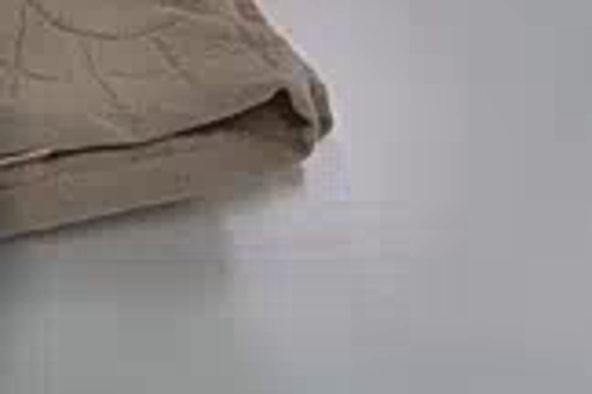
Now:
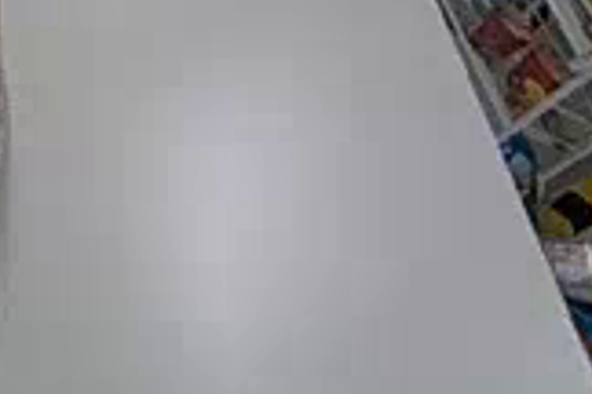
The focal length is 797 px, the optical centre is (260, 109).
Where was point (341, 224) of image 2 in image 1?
[538, 66]
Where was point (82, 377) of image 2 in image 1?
[455, 222]
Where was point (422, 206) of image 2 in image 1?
[580, 33]
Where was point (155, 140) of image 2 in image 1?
[389, 51]
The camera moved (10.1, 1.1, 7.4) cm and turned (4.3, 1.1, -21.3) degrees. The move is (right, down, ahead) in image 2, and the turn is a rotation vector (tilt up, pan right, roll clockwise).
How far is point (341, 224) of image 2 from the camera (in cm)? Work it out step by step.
Same point in image 1: (538, 66)
Lens distortion: small
With the camera's turn undone = (538, 66) rotated by (-4.3, -1.1, 21.3) degrees = (508, 225)
Shift in x = 508 - 341 = 167 px
Pixels from centre = 508 - 260 = 248 px
Depth = (focal length × move right - pixels from centre × move ahead) / shift = (797 × 10.1 - 248 × 7.4) / 167 = (8049.7 - 1835.2) / 167 = 6214.5 / 167 = 37.2 cm
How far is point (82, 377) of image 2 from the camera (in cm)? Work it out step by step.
Same point in image 1: (455, 222)
Lens distortion: small
With the camera's turn undone = (455, 222) rotated by (-4.3, -1.1, 21.3) degrees = (376, 343)
Shift in x = 376 - 82 = 294 px
Pixels from centre = 376 - 260 = 116 px
Depth = (focal length × move right - pixels from centre × move ahead) / shift = (797 × 10.1 - 116 × 7.4) / 294 = (8049.7 - 858.4) / 294 = 7191.3 / 294 = 24.5 cm
